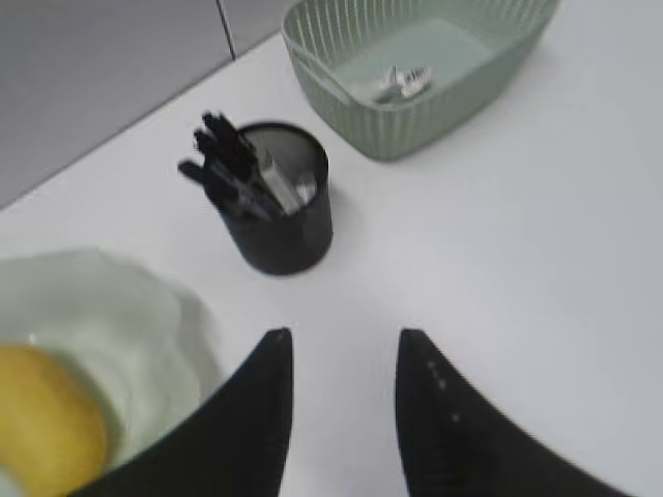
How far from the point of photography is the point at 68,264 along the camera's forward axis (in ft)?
1.183

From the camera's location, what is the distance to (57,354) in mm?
378

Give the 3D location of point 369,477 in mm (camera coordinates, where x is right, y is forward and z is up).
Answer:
(25, 337, -163)

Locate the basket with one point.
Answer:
(341, 77)

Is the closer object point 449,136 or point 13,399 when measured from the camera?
point 13,399

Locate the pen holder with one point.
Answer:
(282, 212)

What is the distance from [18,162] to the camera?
423mm

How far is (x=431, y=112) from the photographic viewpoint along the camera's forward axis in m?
0.384

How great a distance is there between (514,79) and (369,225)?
8.23 inches

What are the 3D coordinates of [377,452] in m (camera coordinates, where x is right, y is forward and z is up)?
(0.031, 0.343, -0.149)

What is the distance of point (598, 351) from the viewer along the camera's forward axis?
14.42 inches

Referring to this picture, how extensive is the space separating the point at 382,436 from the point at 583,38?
0.419 m

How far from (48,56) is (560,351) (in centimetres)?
43.3

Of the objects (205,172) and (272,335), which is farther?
(205,172)

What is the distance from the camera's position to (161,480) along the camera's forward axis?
6.3 centimetres

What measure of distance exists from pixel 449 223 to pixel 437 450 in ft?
1.149

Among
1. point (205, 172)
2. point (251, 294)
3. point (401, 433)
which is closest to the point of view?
point (401, 433)

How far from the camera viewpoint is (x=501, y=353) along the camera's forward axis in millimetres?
369

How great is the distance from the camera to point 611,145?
44.4 cm

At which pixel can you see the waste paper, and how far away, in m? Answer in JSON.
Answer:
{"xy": [404, 81], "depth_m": 0.459}
